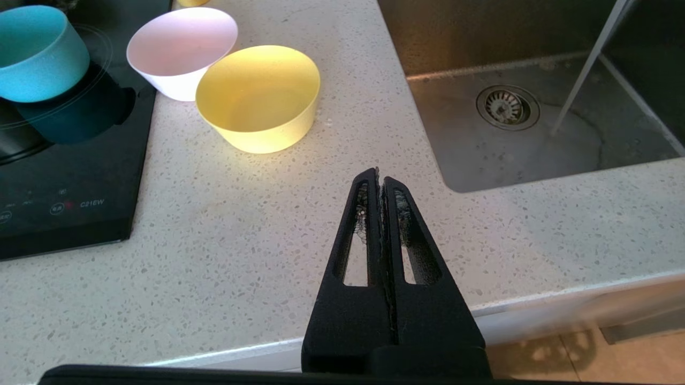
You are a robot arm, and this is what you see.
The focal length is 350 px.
the bowls z-depth: 39 centimetres.
the bowls - width: 12 centimetres.
